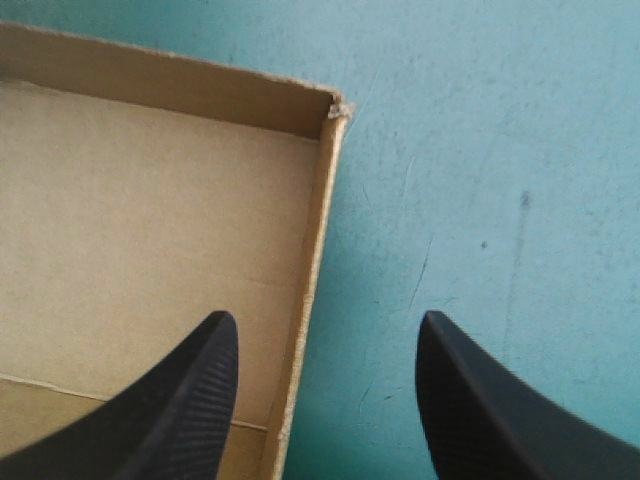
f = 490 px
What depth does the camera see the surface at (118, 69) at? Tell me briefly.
9.1 inches from the camera.

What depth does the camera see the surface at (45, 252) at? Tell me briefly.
11.4 inches from the camera.

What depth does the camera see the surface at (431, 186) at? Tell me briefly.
11.7 inches from the camera.

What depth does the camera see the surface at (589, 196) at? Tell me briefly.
11.7 inches from the camera.

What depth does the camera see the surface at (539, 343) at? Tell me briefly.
11.5 inches from the camera.

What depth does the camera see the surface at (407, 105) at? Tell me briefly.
11.8 inches from the camera.

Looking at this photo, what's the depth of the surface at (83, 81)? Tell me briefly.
Roughly 10.5 inches.

